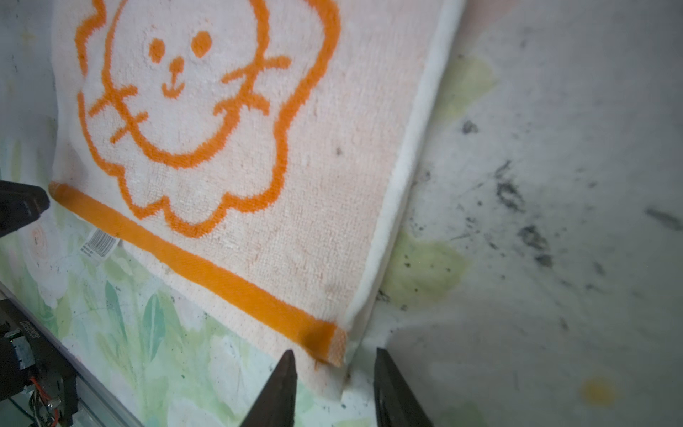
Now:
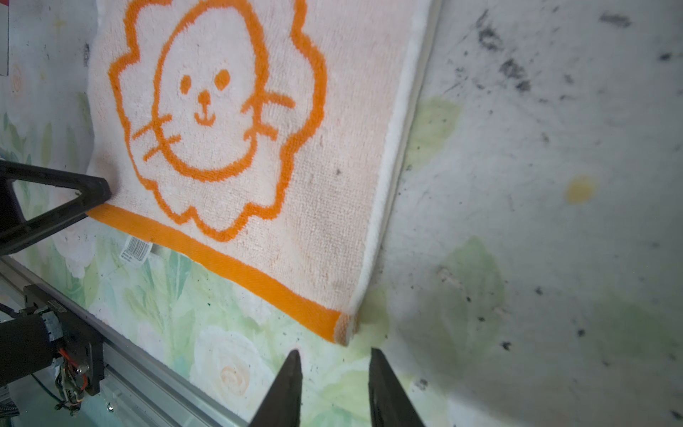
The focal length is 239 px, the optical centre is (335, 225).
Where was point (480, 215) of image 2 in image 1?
[482, 381]
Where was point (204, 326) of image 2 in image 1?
[178, 396]
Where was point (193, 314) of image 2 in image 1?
[167, 381]
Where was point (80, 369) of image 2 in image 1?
[51, 404]
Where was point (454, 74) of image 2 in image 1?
[465, 220]
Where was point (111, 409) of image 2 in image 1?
out of view
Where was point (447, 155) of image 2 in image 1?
[450, 306]
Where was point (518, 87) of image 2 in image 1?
[539, 256]
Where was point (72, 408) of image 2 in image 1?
out of view
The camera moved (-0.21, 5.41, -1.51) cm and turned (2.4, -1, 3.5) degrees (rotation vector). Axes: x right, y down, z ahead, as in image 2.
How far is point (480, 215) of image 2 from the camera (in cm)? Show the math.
Same point in image 1: (482, 381)
Lens distortion: small, but non-square pixels can throw off triangulation
Depth by eye ≈ 9.4 cm
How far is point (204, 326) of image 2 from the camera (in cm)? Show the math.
Same point in image 1: (178, 396)
Lens distortion: small, but non-square pixels can throw off triangulation
Depth by eye ≈ 17.9 cm
